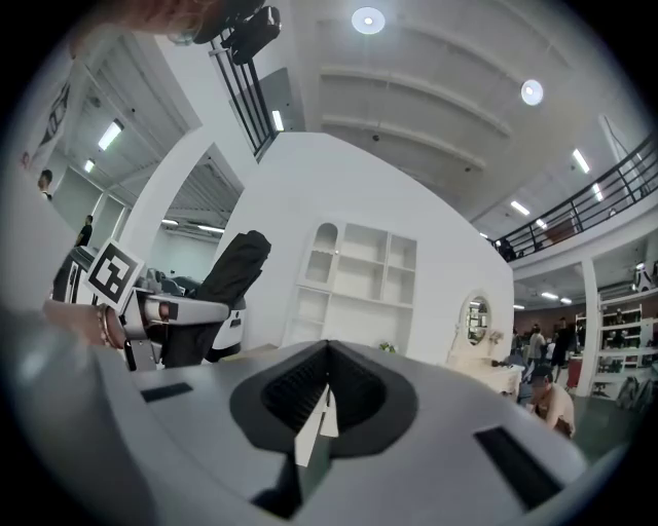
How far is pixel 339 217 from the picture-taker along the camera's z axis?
162.1cm

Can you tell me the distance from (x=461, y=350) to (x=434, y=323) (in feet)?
1.535

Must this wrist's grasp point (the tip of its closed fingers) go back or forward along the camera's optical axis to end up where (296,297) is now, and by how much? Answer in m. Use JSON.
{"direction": "forward", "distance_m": 1.078}

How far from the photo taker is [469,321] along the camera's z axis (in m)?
1.310

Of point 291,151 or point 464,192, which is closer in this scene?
point 291,151

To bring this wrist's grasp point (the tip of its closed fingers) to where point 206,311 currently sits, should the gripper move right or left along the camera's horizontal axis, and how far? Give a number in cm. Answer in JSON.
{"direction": "left", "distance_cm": 15.0}

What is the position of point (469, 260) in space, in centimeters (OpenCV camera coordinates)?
(170.0, -4.7, 151.8)

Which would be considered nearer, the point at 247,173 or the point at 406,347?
the point at 406,347

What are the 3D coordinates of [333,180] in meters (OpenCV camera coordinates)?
(0.036, -1.038, 1.766)

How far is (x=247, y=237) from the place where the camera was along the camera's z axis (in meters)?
0.237

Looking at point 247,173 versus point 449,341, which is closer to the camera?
point 449,341

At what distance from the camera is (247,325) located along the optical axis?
1.326m

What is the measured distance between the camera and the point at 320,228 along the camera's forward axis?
1337mm

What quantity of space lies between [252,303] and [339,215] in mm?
1280

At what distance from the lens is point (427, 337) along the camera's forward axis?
1.307m

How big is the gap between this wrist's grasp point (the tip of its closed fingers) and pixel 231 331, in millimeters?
1248

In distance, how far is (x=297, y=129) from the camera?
3830 millimetres

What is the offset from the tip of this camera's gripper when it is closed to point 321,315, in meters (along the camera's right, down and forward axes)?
(-0.078, 0.419, 1.256)

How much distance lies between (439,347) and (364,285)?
1.047 m

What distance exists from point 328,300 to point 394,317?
0.688 meters

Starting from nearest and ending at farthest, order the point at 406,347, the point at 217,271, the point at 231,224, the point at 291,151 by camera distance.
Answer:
the point at 217,271, the point at 406,347, the point at 231,224, the point at 291,151

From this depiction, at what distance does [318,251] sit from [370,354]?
1.188 m

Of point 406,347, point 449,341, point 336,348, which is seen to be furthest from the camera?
point 449,341

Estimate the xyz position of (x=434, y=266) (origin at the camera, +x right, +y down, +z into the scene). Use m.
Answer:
(1.122, 0.026, 1.489)

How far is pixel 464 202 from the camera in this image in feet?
13.478

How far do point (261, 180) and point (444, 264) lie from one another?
2478mm

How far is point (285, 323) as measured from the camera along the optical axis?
1.334 metres
